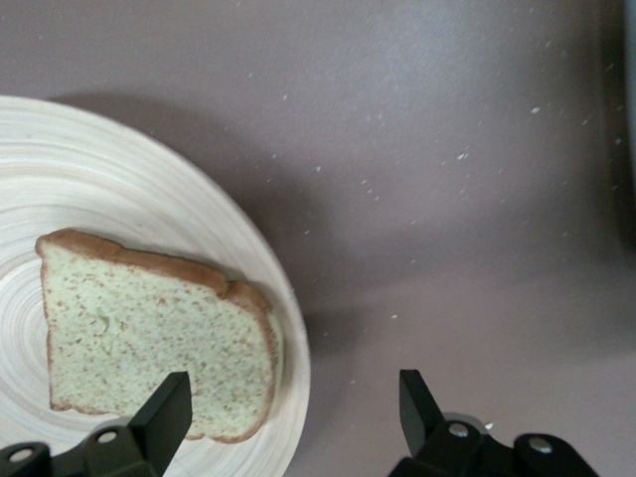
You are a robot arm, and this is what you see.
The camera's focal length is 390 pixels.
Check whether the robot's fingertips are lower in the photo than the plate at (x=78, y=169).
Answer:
Yes.
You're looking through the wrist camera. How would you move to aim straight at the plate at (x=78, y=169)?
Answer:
Move 4.5 in left and 3.6 in up.
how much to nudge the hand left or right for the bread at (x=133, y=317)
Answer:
3.6 in left, more or less.
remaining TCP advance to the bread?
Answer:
1.9 in or so.
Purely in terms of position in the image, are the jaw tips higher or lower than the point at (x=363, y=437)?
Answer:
The jaw tips are higher in the image.
